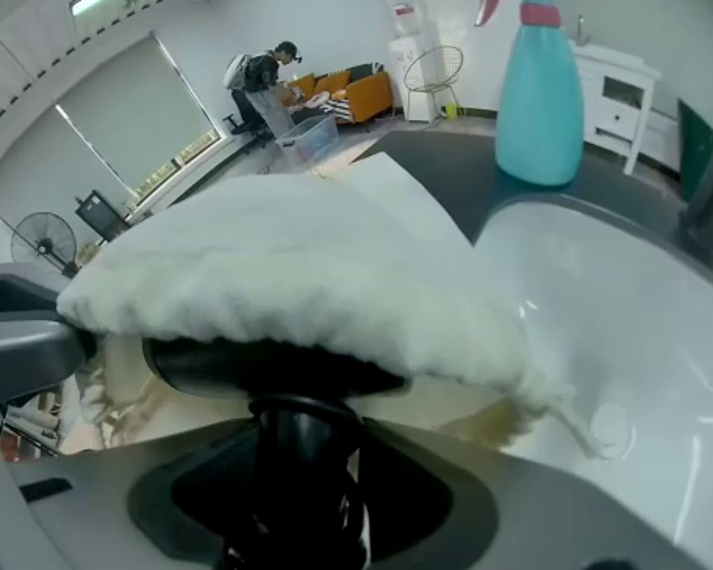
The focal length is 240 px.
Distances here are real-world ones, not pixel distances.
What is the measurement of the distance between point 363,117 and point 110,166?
3.556m

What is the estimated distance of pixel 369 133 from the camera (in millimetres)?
2329

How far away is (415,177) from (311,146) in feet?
8.032

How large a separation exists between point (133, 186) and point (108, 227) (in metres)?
0.957

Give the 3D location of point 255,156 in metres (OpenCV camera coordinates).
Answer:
(-1.410, -1.926, 3.074)

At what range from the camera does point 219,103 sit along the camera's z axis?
2956 mm

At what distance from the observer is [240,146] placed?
345.8 cm

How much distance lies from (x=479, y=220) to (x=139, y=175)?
4.395 meters

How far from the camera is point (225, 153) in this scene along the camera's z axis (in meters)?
3.348

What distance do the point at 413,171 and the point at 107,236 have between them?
12.143 feet

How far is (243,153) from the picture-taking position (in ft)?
11.415

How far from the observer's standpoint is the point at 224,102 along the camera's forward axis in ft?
9.808

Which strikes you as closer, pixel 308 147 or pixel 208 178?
pixel 308 147

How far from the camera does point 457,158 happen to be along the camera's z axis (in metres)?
0.242

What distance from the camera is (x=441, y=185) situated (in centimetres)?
21.9

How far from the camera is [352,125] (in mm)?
2624

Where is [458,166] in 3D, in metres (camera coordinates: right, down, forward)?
(0.109, -0.123, 0.233)

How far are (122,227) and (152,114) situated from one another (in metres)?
1.821

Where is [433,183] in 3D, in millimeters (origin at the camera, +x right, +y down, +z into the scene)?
(77, -98, 224)
